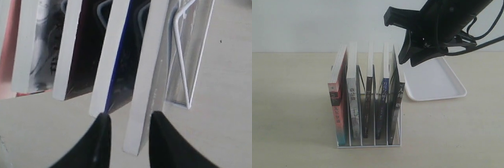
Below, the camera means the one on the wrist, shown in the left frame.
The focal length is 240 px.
Q1. How big is the gap between the gripper tips and the blue book at (113,55), in cm?
A1. 6 centimetres

